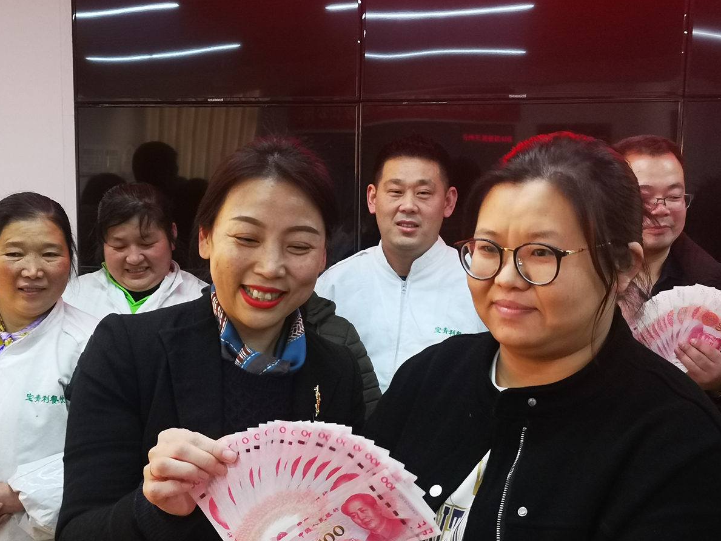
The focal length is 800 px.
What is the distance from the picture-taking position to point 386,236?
274 centimetres

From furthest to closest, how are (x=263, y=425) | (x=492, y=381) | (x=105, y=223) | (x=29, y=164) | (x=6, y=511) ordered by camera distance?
(x=29, y=164) > (x=105, y=223) > (x=6, y=511) > (x=492, y=381) > (x=263, y=425)

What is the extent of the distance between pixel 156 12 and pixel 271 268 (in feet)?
7.76

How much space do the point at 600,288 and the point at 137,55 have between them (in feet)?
8.76

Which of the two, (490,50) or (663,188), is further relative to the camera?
(490,50)

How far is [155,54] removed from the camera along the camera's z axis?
3286mm

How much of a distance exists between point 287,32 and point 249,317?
2.19 meters

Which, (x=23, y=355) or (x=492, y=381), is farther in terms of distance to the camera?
(x=23, y=355)

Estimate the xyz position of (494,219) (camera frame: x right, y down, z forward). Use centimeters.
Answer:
(18, -7, 113)

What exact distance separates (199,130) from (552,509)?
2.57 m

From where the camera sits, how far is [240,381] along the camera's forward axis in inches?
51.7

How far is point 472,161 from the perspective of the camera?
10.3 ft

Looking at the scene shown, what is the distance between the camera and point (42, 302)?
83.3 inches

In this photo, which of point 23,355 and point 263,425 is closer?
point 263,425

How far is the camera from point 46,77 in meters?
3.38

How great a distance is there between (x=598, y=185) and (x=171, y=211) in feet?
8.02

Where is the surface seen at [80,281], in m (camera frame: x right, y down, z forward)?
(-1.01, 0.04, 2.86)

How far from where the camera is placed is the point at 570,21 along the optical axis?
3.05 metres

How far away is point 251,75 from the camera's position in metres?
3.25

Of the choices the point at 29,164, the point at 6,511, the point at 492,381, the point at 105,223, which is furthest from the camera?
the point at 29,164

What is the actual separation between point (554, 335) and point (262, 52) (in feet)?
7.95

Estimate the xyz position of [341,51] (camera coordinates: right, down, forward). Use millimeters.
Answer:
(-77, -856, 3194)

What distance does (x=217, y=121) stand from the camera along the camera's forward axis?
10.8 ft
